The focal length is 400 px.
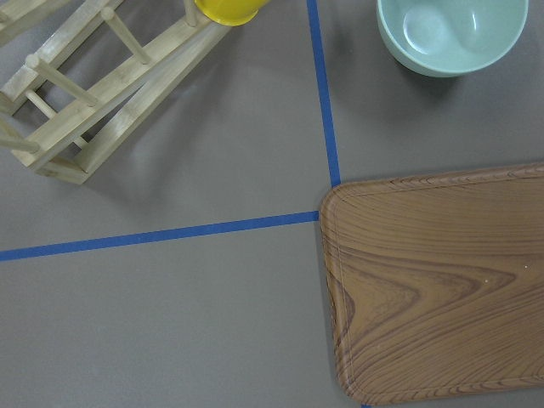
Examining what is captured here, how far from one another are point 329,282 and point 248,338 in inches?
3.84

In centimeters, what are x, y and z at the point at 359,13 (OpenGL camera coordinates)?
(8.9, 19.9, -40.7)

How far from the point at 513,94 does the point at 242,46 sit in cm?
28.1

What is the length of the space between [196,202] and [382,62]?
23.8 centimetres

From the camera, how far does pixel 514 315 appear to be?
382mm

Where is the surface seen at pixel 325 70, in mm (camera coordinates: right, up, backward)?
(55, 140, -405)

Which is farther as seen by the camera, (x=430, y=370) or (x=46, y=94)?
(x=46, y=94)

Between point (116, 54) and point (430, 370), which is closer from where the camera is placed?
point (430, 370)

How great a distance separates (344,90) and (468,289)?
23.1 centimetres

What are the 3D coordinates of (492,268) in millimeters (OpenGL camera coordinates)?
(214, -60, -384)

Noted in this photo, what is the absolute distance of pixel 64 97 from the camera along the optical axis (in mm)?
405

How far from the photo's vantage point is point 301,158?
40.1 cm

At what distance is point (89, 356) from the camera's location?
1.286ft

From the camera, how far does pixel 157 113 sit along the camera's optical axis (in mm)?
404

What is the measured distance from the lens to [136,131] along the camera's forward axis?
0.40m

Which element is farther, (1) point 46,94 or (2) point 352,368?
(1) point 46,94

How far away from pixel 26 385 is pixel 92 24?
1.205 ft

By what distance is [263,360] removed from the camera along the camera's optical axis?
39.1 cm

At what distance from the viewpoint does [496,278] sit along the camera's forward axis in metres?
0.38

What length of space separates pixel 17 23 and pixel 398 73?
349mm

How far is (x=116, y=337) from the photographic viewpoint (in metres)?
0.39
